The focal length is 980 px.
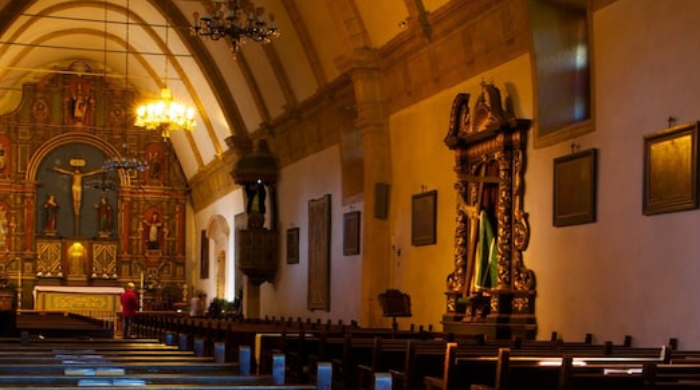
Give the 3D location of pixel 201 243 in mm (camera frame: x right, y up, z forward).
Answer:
(-4774, -1565, 31471)

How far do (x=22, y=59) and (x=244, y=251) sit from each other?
1215cm

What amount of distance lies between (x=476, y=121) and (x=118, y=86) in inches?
870

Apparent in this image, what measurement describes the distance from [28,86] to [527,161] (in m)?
23.2

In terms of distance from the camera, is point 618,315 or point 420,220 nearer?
point 618,315

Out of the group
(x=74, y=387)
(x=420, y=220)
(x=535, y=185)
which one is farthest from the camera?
(x=420, y=220)

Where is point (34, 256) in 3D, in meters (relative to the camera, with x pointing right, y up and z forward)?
(-10.02, -1.97, 30.97)

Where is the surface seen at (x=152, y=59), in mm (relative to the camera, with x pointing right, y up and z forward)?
(-5910, 4020, 29621)

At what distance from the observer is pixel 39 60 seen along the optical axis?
31.0 m

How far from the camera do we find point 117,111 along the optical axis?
105ft

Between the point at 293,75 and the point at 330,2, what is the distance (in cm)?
378

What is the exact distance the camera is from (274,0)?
763 inches

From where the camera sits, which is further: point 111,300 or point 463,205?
point 111,300

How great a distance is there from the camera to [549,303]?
36.1 feet

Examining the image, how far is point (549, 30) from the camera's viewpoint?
1131 centimetres

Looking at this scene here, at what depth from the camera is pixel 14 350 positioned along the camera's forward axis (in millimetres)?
6739

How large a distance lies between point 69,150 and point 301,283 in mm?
14133

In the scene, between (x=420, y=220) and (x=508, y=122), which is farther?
(x=420, y=220)

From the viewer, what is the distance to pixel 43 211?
3135 centimetres

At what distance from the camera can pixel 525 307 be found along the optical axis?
11.4 meters

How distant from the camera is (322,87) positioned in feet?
60.0

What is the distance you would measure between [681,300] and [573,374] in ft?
14.2

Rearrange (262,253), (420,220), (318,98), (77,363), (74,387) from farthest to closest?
1. (262,253)
2. (318,98)
3. (420,220)
4. (77,363)
5. (74,387)
